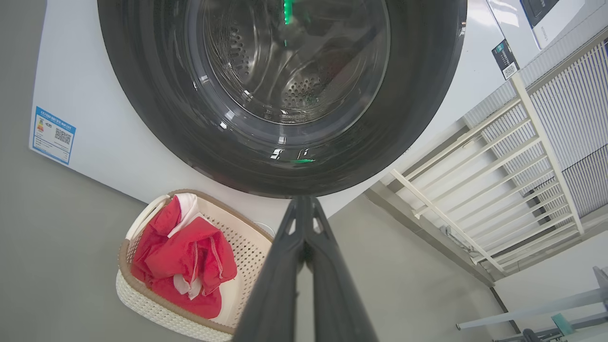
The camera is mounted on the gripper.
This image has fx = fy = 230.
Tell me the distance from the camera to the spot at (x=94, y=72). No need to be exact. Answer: 13 inches
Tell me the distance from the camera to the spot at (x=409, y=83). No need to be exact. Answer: 14 inches
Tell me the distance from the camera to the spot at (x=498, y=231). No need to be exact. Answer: 71 inches
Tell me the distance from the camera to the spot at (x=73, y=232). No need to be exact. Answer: 15 inches
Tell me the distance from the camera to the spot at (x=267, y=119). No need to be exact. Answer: 17 inches
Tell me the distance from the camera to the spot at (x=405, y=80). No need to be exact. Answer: 14 inches
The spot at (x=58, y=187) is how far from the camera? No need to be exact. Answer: 16 inches
